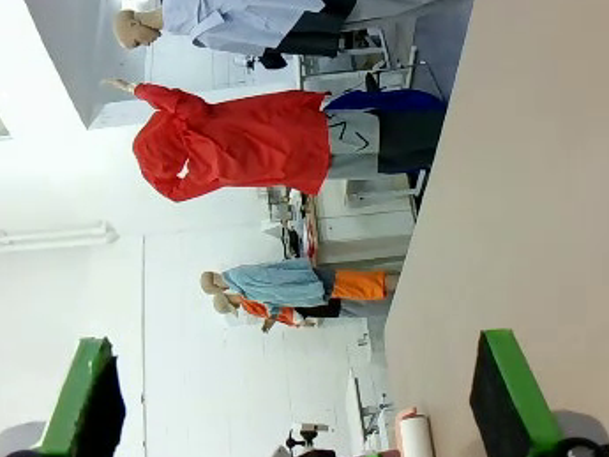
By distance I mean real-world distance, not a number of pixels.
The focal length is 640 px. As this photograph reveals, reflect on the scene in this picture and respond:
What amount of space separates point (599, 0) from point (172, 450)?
5683 mm

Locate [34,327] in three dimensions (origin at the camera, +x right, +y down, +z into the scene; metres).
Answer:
(-2.447, 0.926, 5.417)

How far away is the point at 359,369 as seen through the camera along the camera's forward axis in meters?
5.824

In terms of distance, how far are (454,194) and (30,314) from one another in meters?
5.551

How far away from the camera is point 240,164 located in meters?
2.856

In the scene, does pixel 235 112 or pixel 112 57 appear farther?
pixel 112 57

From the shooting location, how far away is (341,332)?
599.2cm

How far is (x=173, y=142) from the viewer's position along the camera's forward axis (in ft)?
9.283

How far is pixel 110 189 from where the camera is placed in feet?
17.546

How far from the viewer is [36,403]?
16.595 feet

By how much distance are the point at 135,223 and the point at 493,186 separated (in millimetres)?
5658

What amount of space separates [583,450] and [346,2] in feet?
8.471

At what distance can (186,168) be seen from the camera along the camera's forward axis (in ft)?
9.892

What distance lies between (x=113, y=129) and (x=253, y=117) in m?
2.140

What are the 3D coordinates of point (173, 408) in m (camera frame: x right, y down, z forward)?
(-1.184, 1.651, 5.596)

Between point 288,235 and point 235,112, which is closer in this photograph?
point 235,112

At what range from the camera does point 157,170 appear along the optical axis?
2.890m

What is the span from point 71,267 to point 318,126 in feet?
12.546

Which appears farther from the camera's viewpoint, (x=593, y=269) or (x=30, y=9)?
(x=30, y=9)

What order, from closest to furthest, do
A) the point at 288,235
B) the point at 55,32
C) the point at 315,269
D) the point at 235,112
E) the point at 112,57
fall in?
the point at 235,112 < the point at 55,32 < the point at 112,57 < the point at 315,269 < the point at 288,235

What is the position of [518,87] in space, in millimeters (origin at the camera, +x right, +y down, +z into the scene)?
(164, -106, 461)

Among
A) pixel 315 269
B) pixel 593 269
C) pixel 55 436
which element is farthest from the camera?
pixel 315 269

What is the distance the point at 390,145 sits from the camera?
110.36 inches
